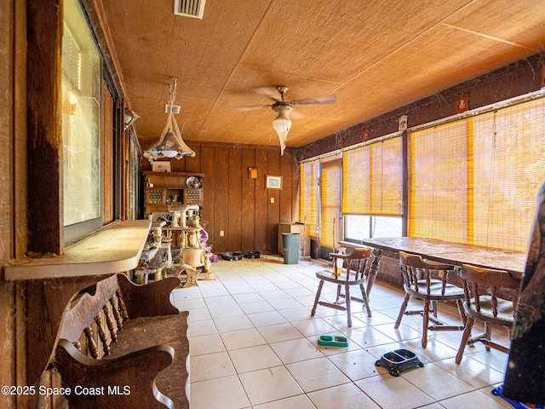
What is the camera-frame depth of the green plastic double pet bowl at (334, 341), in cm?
254.7
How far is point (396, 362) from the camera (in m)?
2.19
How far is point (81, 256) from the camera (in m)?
0.79
